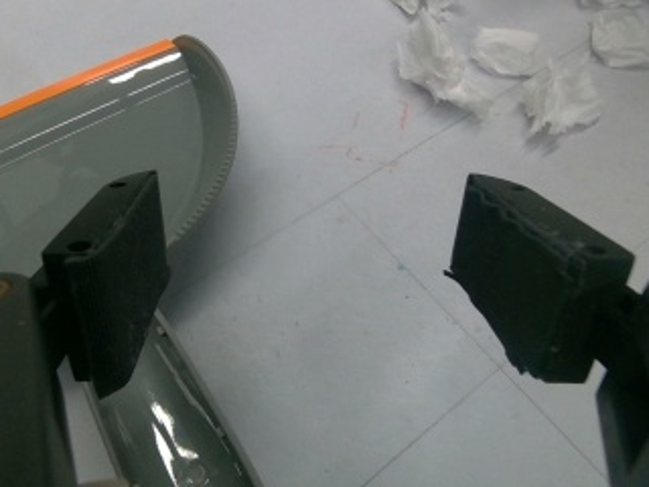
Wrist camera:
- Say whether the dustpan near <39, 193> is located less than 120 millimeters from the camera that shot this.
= no
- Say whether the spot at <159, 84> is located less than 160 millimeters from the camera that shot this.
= no
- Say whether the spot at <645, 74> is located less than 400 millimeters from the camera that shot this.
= yes
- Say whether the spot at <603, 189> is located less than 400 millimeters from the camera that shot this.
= yes
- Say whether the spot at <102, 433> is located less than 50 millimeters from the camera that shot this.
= no
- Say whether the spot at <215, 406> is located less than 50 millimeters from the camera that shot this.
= no
